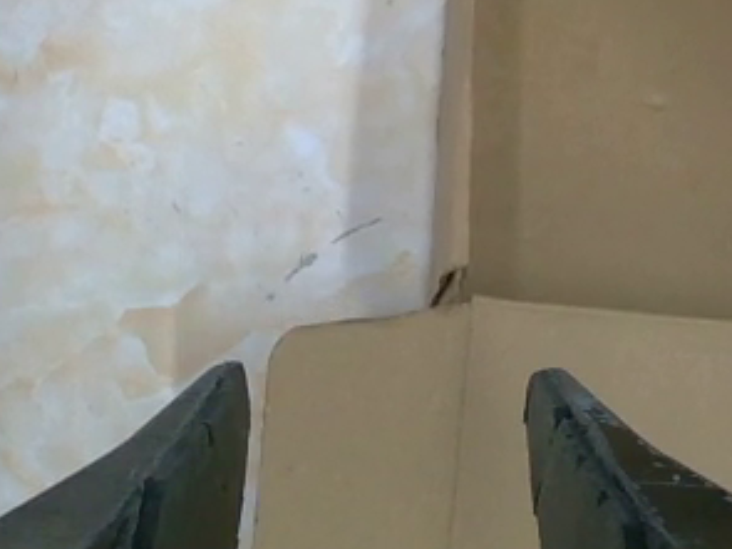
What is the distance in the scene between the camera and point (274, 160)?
343 millimetres

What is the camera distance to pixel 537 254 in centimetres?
34.2

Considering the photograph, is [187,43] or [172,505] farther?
[187,43]

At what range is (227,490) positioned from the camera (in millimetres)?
130

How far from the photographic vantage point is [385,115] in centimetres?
35.1

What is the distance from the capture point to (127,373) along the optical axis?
0.322m

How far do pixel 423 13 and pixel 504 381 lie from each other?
0.155m

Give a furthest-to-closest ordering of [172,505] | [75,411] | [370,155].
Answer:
[370,155]
[75,411]
[172,505]

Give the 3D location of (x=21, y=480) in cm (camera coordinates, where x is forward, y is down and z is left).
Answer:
(31.1, 6.6, 11.0)

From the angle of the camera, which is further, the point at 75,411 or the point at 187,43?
the point at 187,43

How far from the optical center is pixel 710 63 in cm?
36.6

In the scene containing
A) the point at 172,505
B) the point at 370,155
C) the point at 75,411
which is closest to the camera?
the point at 172,505

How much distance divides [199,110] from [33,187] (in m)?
0.063

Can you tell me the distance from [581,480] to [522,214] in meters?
0.246

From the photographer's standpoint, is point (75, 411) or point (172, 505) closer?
point (172, 505)

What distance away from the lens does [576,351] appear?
0.907 ft

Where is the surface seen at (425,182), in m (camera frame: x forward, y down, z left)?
(0.346, -0.033, -0.021)

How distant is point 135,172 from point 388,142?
8.9cm

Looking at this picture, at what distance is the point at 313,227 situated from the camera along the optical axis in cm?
33.9

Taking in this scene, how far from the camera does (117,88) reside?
1.133 feet

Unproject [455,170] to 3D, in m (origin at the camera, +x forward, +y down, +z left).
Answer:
(0.309, -0.033, -0.029)

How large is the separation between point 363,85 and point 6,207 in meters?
0.131
